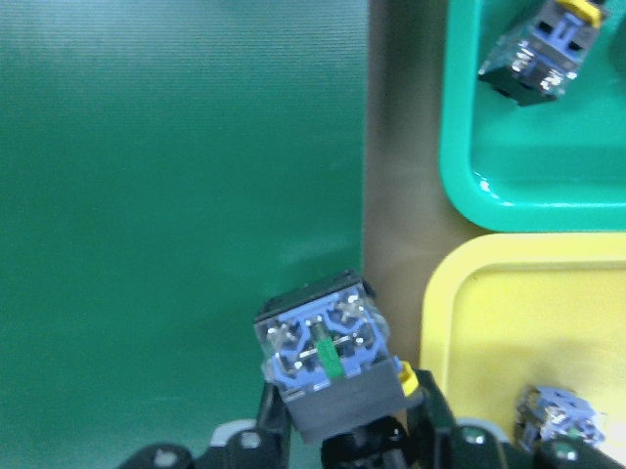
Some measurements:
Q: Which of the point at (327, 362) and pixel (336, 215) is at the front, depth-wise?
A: point at (327, 362)
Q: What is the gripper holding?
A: A small black, grey and blue component
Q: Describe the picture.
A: A gripper holds a small component with a clear cover over a green surface, beside a green tray and a yellow tray that each have a similar part in view.
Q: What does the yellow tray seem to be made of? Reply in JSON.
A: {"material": "plastic"}
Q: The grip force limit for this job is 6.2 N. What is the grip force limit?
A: The grip force limit is 6.2 N.
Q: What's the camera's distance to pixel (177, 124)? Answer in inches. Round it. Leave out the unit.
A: 6
